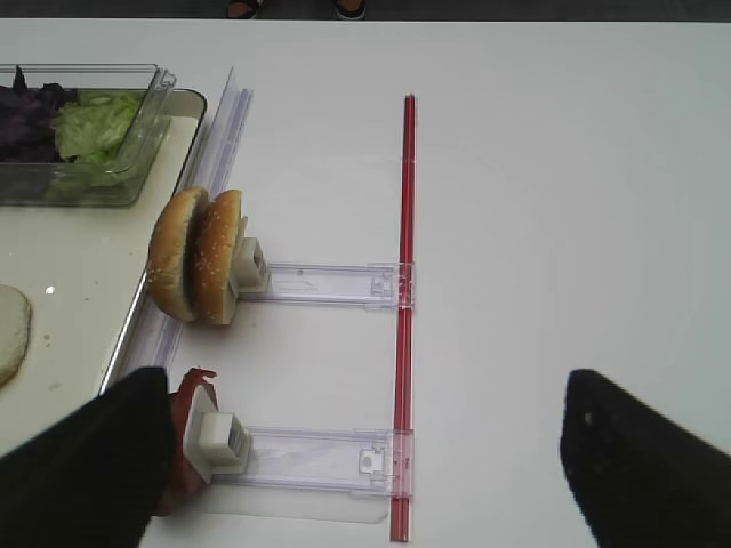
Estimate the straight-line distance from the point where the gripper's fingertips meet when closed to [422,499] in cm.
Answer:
23.2

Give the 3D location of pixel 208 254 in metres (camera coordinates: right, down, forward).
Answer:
(-0.098, -0.002, 0.343)

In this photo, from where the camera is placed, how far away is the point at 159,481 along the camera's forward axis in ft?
0.367

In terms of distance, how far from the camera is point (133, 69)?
0.517 metres

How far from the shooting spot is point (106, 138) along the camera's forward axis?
0.469 m

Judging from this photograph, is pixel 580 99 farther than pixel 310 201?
Yes

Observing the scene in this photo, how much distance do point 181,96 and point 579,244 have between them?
0.378 metres

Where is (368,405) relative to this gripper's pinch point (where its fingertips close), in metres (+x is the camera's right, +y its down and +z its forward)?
(0.000, 0.063, 0.238)

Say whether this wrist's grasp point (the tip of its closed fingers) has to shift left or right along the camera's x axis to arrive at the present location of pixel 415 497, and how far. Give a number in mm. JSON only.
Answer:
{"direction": "right", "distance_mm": 27}

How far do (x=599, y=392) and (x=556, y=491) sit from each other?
0.256 meters

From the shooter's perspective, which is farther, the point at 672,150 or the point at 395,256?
the point at 672,150

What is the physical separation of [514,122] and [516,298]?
19.9 centimetres

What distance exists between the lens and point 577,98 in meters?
0.544

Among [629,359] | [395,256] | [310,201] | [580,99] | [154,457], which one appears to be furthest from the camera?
[580,99]

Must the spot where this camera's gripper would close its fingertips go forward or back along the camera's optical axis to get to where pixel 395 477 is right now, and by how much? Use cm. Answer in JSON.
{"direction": "forward", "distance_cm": 21.1}

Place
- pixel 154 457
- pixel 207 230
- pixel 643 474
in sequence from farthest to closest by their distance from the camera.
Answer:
pixel 207 230, pixel 154 457, pixel 643 474

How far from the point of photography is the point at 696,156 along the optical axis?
49.1 centimetres

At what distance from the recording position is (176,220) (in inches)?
13.30

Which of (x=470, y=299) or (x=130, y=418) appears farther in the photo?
(x=470, y=299)

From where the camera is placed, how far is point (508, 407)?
356 millimetres

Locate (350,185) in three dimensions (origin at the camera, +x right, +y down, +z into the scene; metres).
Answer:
(-0.016, -0.061, 0.478)

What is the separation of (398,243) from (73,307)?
0.799ft

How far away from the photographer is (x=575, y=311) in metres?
0.398

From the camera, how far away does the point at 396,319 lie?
397 millimetres

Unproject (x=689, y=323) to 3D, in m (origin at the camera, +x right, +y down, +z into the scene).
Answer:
(0.222, 0.046, 0.390)

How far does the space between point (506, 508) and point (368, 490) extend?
7.9 cm

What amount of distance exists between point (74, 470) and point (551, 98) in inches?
21.41
